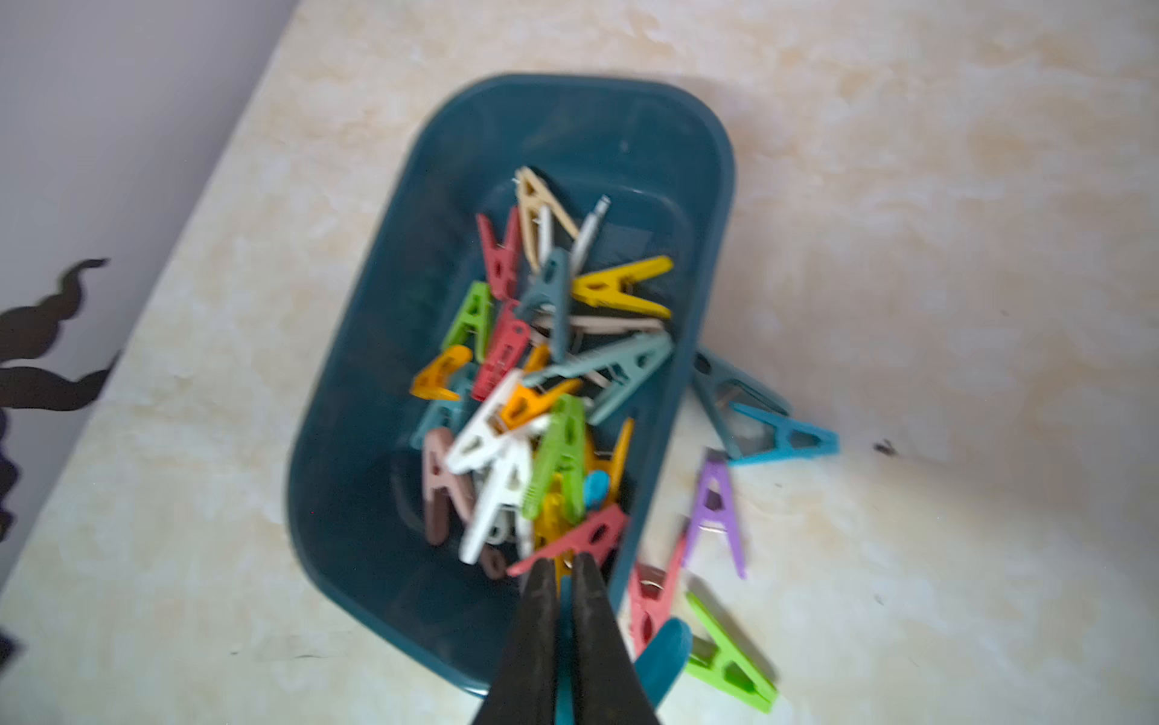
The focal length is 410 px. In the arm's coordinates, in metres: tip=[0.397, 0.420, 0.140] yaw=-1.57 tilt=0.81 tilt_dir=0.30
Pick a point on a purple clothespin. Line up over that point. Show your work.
Purple clothespin: pixel (714, 509)
Where the gripper would land: (616, 554)
Error right in the image ≈ 0.036 m
Error up in the image ≈ 0.013 m
Image right, in the arm's axes = (cos(yaw), sin(yaw)) = (cos(-1.57), sin(-1.57)) = (0.001, -1.000)
Image up, in the arm's axes = (-sin(yaw), cos(yaw)) = (1.000, 0.001)
Move = error right * image right + error up * image up = 0.036 * (0.001, -1.000) + 0.013 * (1.000, 0.001) = (0.013, -0.036) m
Target = tip + move = (0.397, 0.420) + (0.013, -0.036) = (0.410, 0.384) m
Distance to move = sqrt(0.013^2 + (-0.036)^2) = 0.038 m
Lined up before moving (within 0.02 m)? 0.038 >= 0.02, so no
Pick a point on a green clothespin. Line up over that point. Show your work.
Green clothespin: pixel (714, 670)
Where the gripper would land: (616, 554)
Error right in the image ≈ 0.030 m
Error up in the image ≈ -0.050 m
Image right, in the arm's axes = (cos(yaw), sin(yaw)) = (cos(-1.57), sin(-1.57)) = (0.001, -1.000)
Image up, in the arm's axes = (-sin(yaw), cos(yaw)) = (1.000, 0.001)
Move = error right * image right + error up * image up = 0.030 * (0.001, -1.000) + (-0.050) * (1.000, 0.001) = (-0.050, -0.030) m
Target = tip + move = (0.397, 0.420) + (-0.050, -0.030) = (0.347, 0.390) m
Distance to move = sqrt((-0.050)^2 + (-0.030)^2) = 0.058 m
Lined up before moving (within 0.02 m)? 0.058 >= 0.02, so no
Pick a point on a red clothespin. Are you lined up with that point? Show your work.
Red clothespin: pixel (501, 258)
Where the gripper would land: (616, 554)
Error right in the image ≈ -0.075 m
Error up in the image ≈ 0.145 m
Image right, in the arm's axes = (cos(yaw), sin(yaw)) = (cos(-1.57), sin(-1.57)) = (0.001, -1.000)
Image up, in the arm's axes = (-sin(yaw), cos(yaw)) = (1.000, 0.001)
Move = error right * image right + error up * image up = -0.075 * (0.001, -1.000) + 0.145 * (1.000, 0.001) = (0.145, 0.075) m
Target = tip + move = (0.397, 0.420) + (0.145, 0.075) = (0.542, 0.495) m
Distance to move = sqrt(0.145^2 + 0.075^2) = 0.163 m
Lined up (within 0.02 m)? 0.163 >= 0.02, so no
